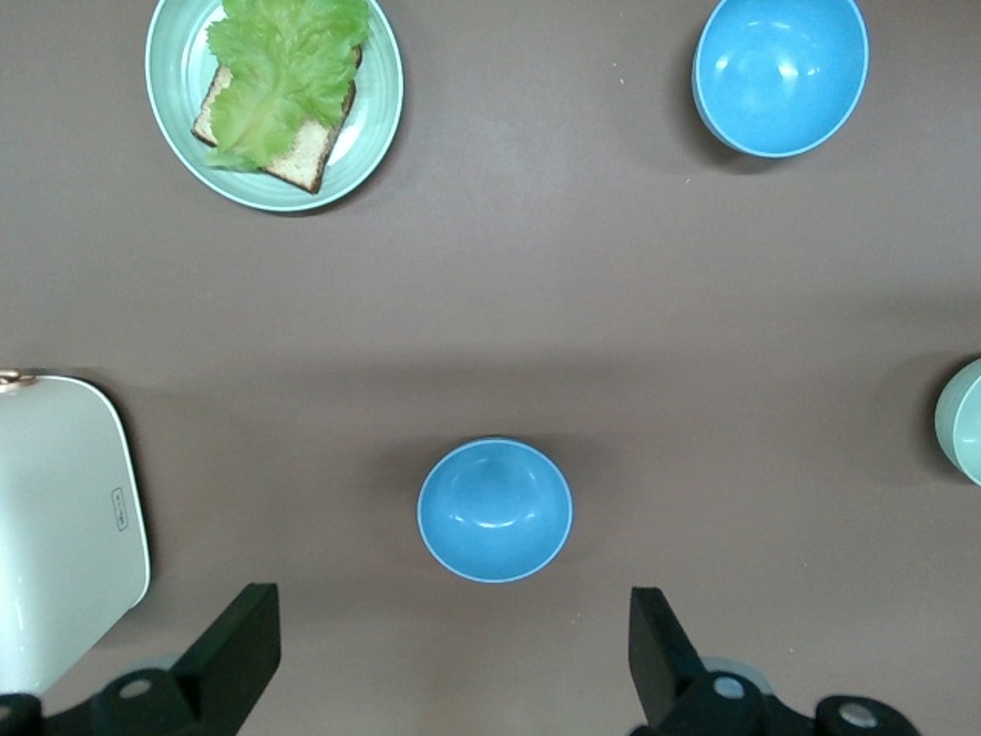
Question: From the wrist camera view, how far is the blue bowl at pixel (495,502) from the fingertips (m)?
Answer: approximately 0.400 metres

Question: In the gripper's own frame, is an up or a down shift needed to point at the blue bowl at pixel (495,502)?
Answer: down

